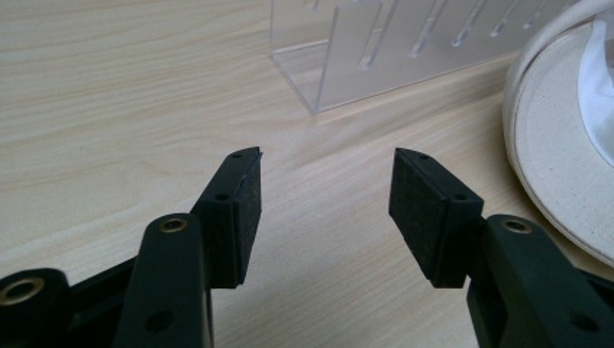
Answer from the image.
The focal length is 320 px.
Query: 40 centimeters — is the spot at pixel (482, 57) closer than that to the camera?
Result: yep
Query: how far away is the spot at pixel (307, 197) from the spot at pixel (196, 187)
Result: 5.6 centimeters
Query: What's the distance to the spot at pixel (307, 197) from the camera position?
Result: 16.3 centimeters
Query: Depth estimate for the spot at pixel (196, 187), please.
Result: 15.7 centimeters
